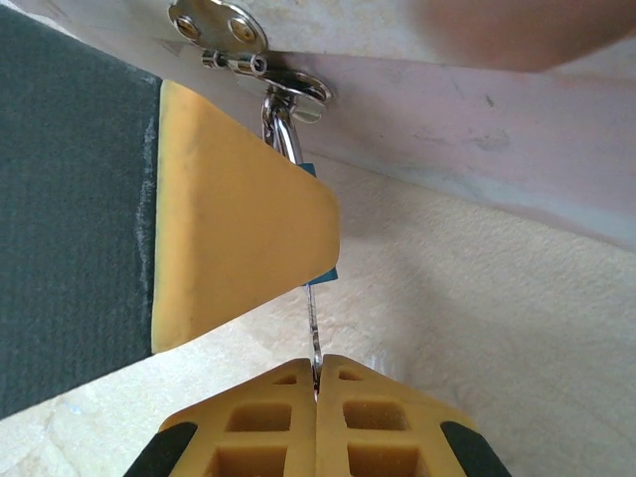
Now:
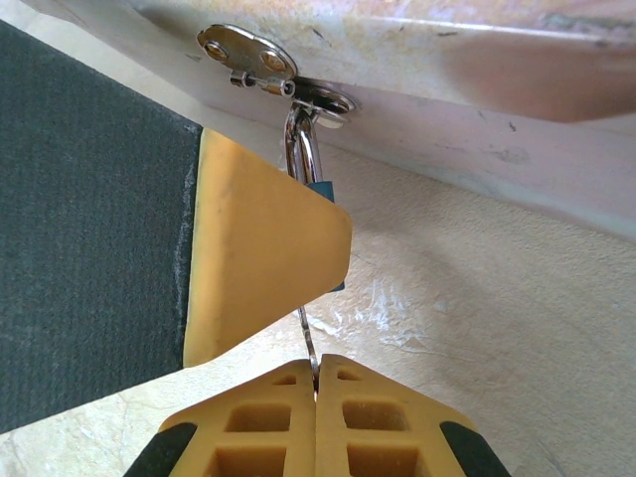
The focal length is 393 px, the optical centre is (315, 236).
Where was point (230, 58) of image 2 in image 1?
moved
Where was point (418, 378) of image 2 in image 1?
hidden
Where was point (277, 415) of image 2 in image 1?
on the gripper
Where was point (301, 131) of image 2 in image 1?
moved
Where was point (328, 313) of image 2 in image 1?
hidden
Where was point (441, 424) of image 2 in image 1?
on the gripper
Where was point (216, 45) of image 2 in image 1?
moved
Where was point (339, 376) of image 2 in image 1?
on the gripper
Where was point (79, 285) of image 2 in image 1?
moved
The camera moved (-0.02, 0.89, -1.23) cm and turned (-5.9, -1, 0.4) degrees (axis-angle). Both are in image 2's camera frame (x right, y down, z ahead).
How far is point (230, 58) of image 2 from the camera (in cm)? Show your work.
Same point in image 1: it moved, so can't triangulate
Estimated depth ~ 8.2 cm
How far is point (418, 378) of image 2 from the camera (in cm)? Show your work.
Same point in image 1: hidden, so can't triangulate
Estimated depth ~ 11.7 cm
